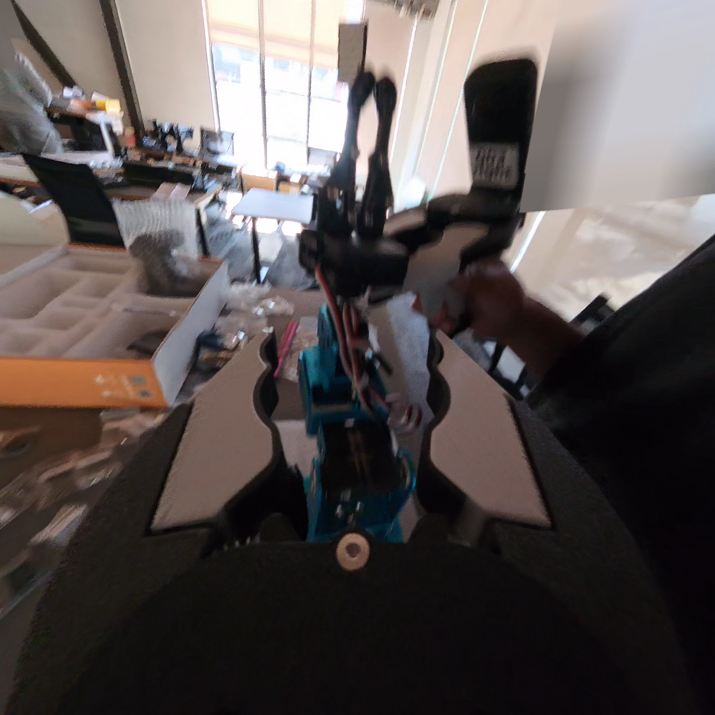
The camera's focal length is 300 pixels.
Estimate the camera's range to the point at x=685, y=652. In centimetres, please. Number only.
17.6
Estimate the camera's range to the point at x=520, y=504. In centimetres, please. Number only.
6.3
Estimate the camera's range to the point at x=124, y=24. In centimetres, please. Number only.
424.7
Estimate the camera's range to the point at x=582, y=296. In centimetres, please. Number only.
179.3
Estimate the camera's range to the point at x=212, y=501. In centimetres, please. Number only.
6.3
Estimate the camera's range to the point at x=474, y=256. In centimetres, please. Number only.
19.5
